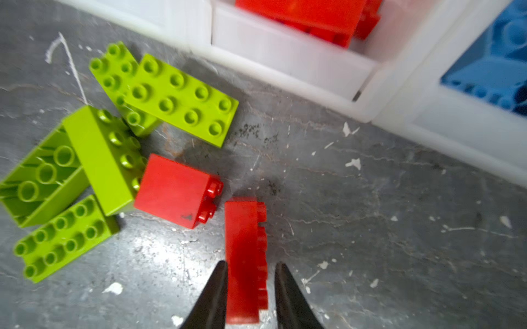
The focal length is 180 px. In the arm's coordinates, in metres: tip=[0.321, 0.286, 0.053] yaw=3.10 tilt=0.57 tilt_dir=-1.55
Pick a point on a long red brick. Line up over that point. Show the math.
Long red brick: at (244, 228)
Where the gripper would land: (251, 262)
Gap right in the picture ≈ -0.004 m
Gap up in the picture ≈ 0.018 m
Picture right, in the arm's axes = (cos(yaw), sin(yaw)) = (cos(3.10), sin(3.10)) = (-0.999, 0.042)
Picture up, in the arm's axes = (-sin(yaw), cos(yaw)) = (-0.042, -0.999)
Move = gap right × picture right + gap up × picture up = -0.004 × (-0.999, 0.042) + 0.018 × (-0.042, -0.999) = (0.003, -0.018) m
Target = tip + move = (0.321, 0.286) + (0.003, -0.018) = (0.324, 0.268) m
Distance to move = √(0.003² + (-0.018)²) = 0.018 m
Already lined up (within 0.02 m)? 0.018 < 0.02, so yes
